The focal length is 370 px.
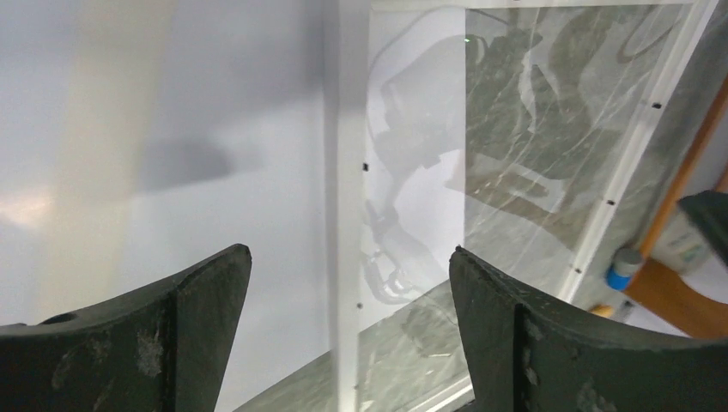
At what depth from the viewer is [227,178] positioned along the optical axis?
6.79 inches

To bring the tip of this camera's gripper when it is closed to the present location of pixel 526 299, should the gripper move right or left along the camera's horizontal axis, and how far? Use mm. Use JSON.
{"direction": "right", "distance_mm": 46}

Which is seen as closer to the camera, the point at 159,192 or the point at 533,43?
the point at 159,192

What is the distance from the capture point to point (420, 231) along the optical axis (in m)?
0.268

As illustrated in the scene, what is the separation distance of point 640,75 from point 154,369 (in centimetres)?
39.8

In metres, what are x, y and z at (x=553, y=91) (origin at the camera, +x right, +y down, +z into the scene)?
(0.137, -0.084, 0.265)

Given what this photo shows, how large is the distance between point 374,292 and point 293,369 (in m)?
0.084

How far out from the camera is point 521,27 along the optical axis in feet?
0.718

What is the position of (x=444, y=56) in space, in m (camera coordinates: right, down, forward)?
(0.044, -0.083, 0.201)

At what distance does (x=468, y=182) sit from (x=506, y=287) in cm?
17.9

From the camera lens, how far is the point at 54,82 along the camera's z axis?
12.4 cm

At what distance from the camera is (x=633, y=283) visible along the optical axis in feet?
1.827

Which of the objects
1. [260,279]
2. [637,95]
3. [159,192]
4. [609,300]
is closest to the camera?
[159,192]

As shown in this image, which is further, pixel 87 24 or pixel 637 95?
pixel 637 95

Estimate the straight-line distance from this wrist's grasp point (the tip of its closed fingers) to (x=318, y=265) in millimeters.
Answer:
89

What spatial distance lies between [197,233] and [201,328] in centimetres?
8.6

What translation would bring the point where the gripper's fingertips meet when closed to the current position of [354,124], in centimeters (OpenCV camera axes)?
(0.2, -5.8, 3.3)

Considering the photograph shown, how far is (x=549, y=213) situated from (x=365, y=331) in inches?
8.31

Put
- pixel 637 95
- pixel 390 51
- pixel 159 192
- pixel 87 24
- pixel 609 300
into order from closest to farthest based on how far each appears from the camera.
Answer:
1. pixel 87 24
2. pixel 159 192
3. pixel 390 51
4. pixel 637 95
5. pixel 609 300

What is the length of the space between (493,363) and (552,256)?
362 millimetres

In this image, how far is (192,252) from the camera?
0.601 ft

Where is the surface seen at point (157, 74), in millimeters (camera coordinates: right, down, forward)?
(-77, -50, 138)

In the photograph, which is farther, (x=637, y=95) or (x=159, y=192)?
(x=637, y=95)

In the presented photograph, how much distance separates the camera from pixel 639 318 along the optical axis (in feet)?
2.442

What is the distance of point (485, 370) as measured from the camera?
104 millimetres

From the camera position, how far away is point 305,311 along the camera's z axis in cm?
24.9

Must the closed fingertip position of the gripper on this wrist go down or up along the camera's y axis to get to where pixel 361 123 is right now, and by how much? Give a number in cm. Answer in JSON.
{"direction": "up", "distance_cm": 5.9}
